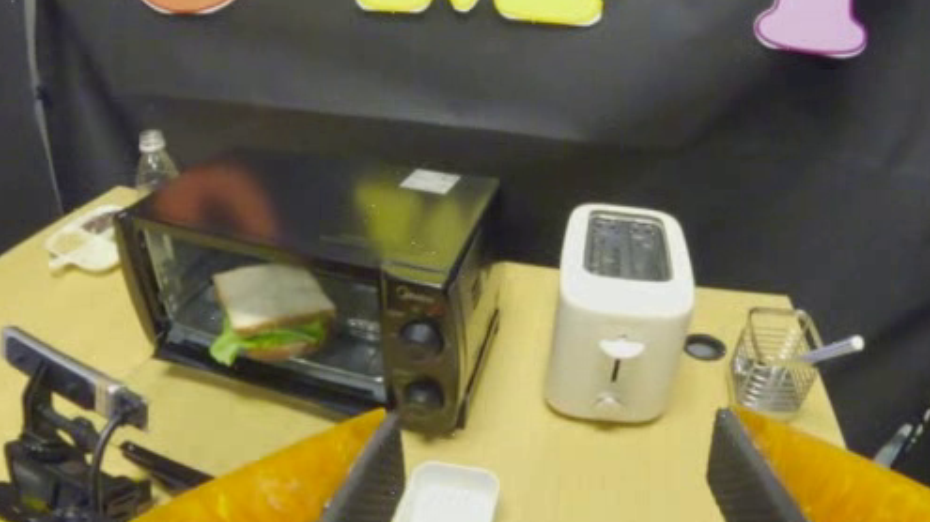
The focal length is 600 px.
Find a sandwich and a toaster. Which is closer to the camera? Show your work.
Sandwich: pixel (275, 303), depth: about 54.0 cm
Toaster: pixel (626, 299), depth: about 48.7 cm
Depths: 48.7 < 54.0
Closer to the camera: toaster
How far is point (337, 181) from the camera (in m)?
0.586
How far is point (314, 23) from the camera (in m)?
0.802
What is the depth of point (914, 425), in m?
0.877
